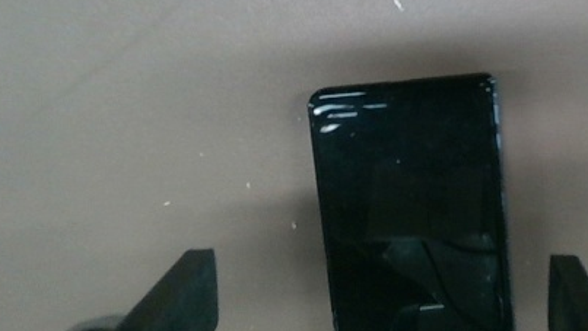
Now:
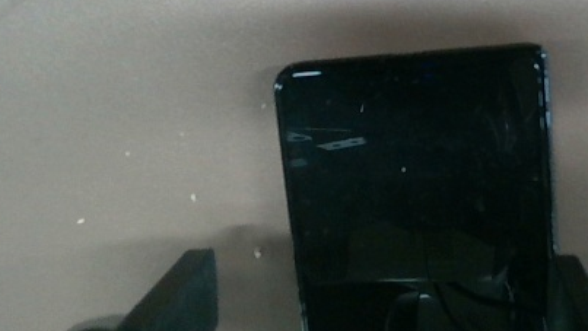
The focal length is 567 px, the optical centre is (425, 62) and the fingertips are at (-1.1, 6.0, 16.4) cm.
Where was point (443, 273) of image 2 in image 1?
[440, 232]
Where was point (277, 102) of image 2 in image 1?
[310, 116]
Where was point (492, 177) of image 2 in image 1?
[459, 169]
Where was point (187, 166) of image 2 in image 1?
[244, 163]
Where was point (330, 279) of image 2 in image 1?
[352, 238]
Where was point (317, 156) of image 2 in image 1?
[338, 153]
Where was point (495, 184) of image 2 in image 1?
[462, 174]
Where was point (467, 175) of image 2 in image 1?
[442, 167]
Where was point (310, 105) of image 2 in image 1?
[332, 118]
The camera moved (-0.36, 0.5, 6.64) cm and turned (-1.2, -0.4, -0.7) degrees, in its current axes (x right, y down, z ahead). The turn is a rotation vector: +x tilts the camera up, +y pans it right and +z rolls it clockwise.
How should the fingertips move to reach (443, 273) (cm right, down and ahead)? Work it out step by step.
Same point in image 1: (440, 232)
Lens distortion: small
With the camera's turn undone = (440, 232) rotated by (1.2, 0.4, 0.7) degrees = (442, 219)
Parallax in y = 219 - 273 = -54 px
Pixels from centre = 219 - 62 = 157 px
Depth = (focal length * move down - pixels from centre * move ahead) / parallax = (567 * 0.5 - 157 * 6.64) / (-54) = (283.5 - 1042.48) / (-54) = -758.98 / (-54) = 14.1 cm
Right of the camera = (x - centre x) * depth / focal length = (443 - 425) * 14.1 / 567 = 0.4 cm
Down from the camera = (y - centre y) * depth / focal length = (273 - 62) * 14.1 / 567 = 5.2 cm
From the fingertips = (right, down, depth) - fingertips = (0.4, 5.2, 14.1) - (-1.1, 6.0, 16.4) = (1.5, -0.8, -2.3) cm
Between the fingers? yes
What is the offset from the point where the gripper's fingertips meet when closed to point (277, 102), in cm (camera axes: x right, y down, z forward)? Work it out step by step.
Same point in image 1: (310, 116)
Lens distortion: small
With the camera's turn undone = (310, 116) rotated by (1.2, 0.4, 0.7) degrees = (314, 103)
Parallax in x = 314 - 277 = 37 px
Pixels from centre = 314 - 425 = -111 px
Depth = (focal length * move right - pixels from centre * move ahead) / parallax = (567 * (-0.36) - (-111) * 6.64) / 37 = (-204.12 - (-737.04)) / 37 = 532.92 / 37 = 14.4 cm
Right of the camera = (x - centre x) * depth / focal length = (277 - 425) * 14.4 / 567 = -3.8 cm
Down from the camera = (y - centre y) * depth / focal length = (102 - 62) * 14.4 / 567 = 1.0 cm
From the fingertips = (right, down, depth) - fingertips = (-3.8, 1.0, 14.4) - (-1.1, 6.0, 16.4) = (-2.7, -5.0, -2.0) cm
Between the fingers? no
